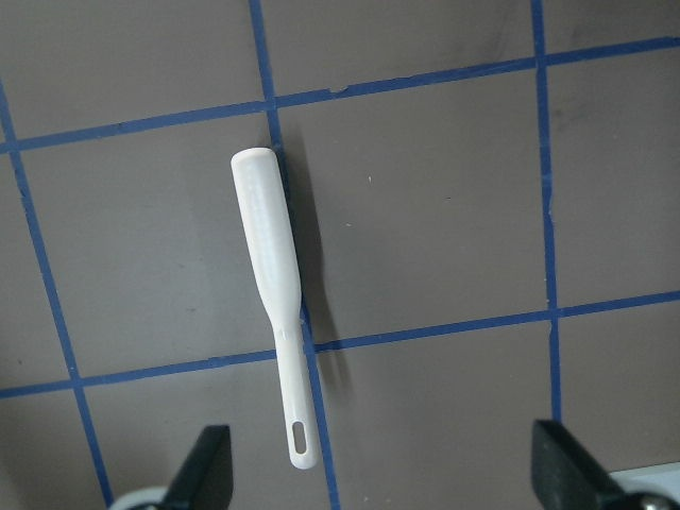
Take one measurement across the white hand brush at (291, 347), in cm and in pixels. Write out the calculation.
Real span ≈ 27.5 cm
Endpoints: (251, 148), (315, 463)
Span in pixels = sqrt((315 - 251)^2 + (463 - 148)^2) = 321 px
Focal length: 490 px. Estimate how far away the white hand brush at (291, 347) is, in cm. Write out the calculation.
Depth = focal length * real span / span in pixels = 490 * 27.5 / 321 = 42.0 cm
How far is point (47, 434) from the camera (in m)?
0.512
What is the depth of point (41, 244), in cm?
47.0
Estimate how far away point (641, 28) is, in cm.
43.4
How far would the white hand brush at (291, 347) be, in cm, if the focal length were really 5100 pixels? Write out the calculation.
Depth = focal length * real span / span in pixels = 5100 * 27.5 / 321 = 436.9 cm
